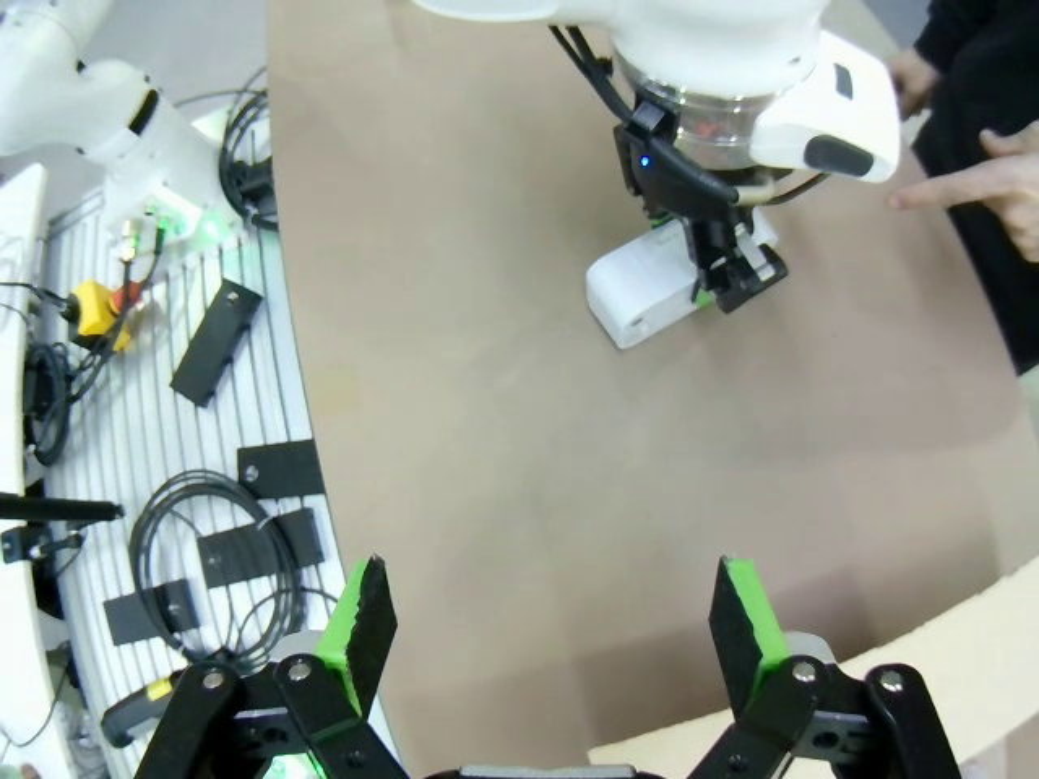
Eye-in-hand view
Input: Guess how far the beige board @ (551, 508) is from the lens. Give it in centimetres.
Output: 42.1
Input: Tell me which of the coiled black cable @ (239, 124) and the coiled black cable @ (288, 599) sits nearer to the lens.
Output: coiled black cable @ (288, 599)
